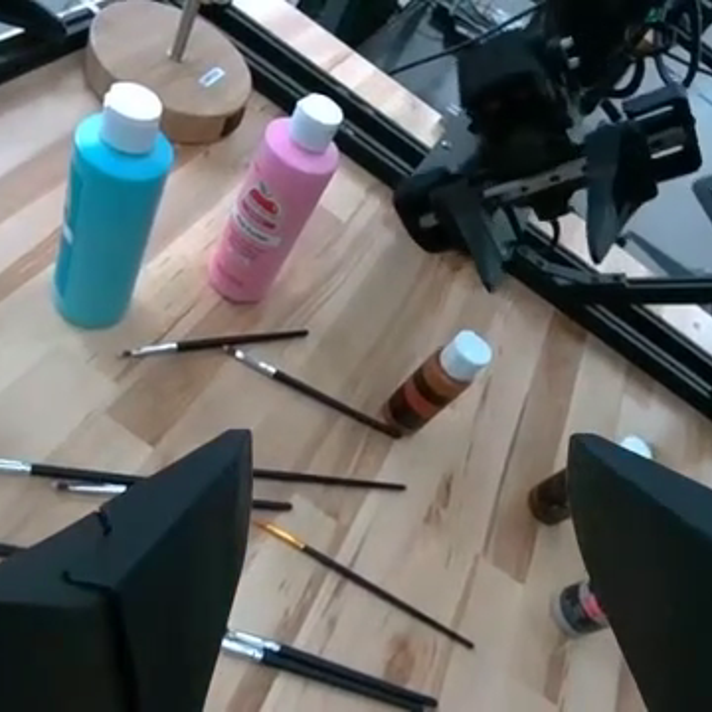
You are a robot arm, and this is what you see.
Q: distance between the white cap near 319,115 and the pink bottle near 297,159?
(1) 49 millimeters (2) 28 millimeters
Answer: (2) 28 millimeters
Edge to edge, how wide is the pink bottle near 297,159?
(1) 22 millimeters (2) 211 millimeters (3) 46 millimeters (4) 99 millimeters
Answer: (3) 46 millimeters
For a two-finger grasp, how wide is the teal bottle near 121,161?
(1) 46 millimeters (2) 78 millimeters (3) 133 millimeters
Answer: (1) 46 millimeters
